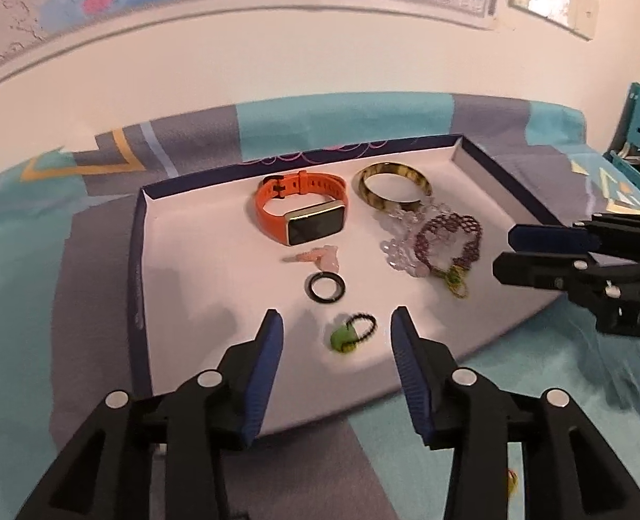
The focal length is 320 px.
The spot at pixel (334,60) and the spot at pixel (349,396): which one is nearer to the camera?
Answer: The spot at pixel (349,396).
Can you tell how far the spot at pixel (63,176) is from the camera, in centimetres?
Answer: 24 centimetres.
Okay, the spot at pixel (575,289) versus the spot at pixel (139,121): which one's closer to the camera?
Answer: The spot at pixel (575,289).
